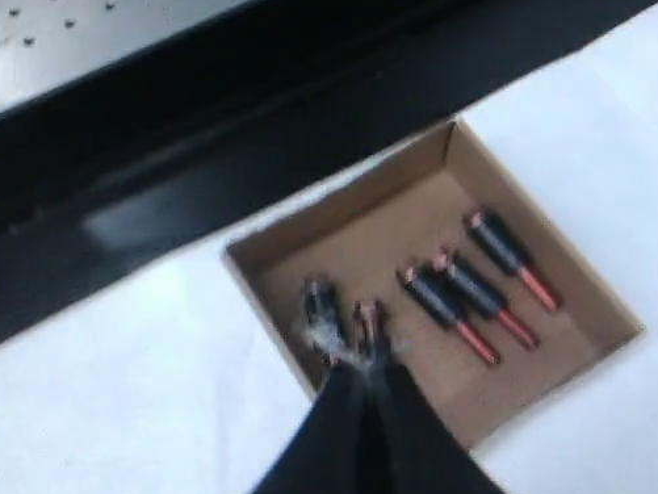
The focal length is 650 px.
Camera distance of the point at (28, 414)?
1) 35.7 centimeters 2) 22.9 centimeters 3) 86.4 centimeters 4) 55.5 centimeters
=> 1
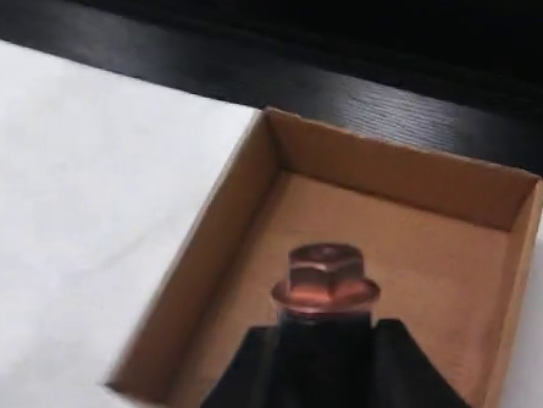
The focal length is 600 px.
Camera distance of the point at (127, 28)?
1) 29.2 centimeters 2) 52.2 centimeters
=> 2
